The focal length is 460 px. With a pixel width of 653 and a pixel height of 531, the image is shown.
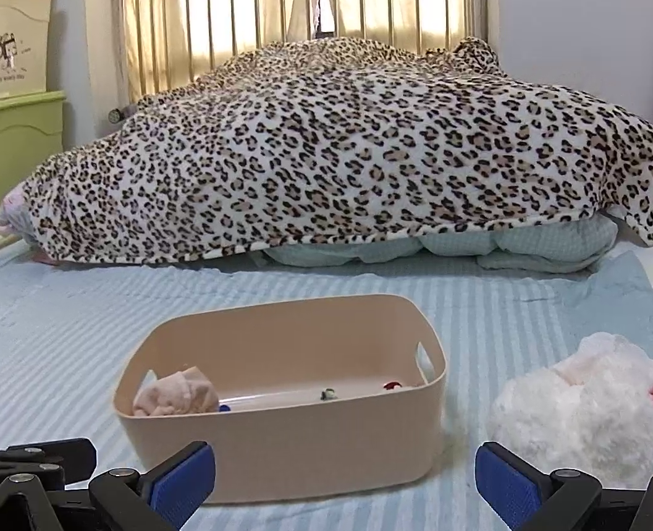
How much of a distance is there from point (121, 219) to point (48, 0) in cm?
115.9

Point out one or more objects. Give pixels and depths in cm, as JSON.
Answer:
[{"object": "white plush toy", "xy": [579, 412], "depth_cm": 31.5}, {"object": "beige bin", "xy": [286, 452], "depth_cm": 35.2}, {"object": "leopard-print blanket", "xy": [354, 149], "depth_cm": 79.8}, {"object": "striped bed sheet", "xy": [44, 340], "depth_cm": 68.9}]

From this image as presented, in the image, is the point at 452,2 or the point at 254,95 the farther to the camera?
the point at 452,2

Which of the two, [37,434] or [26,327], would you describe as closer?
[37,434]

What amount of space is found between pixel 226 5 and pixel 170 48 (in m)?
0.338

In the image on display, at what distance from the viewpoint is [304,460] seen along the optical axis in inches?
14.07

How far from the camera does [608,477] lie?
27.5cm

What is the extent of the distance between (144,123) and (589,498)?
1.136 meters

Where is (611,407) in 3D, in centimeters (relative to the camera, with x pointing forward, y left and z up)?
(27.9, -20.8, -9.6)

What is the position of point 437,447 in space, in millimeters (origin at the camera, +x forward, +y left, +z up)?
(431, -112, -181)

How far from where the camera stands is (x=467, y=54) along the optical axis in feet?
4.386

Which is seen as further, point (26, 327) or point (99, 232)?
point (99, 232)

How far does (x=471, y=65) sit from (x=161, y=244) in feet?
3.436

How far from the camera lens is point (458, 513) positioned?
0.348 meters

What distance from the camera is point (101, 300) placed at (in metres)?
0.832

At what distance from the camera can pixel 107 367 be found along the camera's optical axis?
0.608 meters

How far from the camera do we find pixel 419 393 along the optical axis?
0.345 m

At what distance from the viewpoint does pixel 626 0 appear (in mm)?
1073
